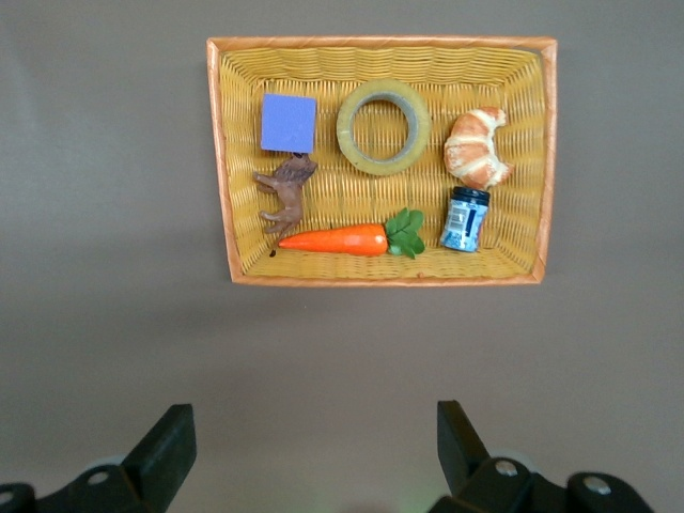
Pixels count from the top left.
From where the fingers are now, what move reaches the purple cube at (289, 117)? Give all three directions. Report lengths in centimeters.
4.9 cm left; 18.3 cm up; 32.7 cm forward
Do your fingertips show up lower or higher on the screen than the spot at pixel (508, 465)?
Higher
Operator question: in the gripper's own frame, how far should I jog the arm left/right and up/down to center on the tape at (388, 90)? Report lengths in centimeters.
6.6 cm right; 21.9 cm up
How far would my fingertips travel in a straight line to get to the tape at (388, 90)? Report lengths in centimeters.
Around 42.0 cm
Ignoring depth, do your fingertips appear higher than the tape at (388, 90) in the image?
No
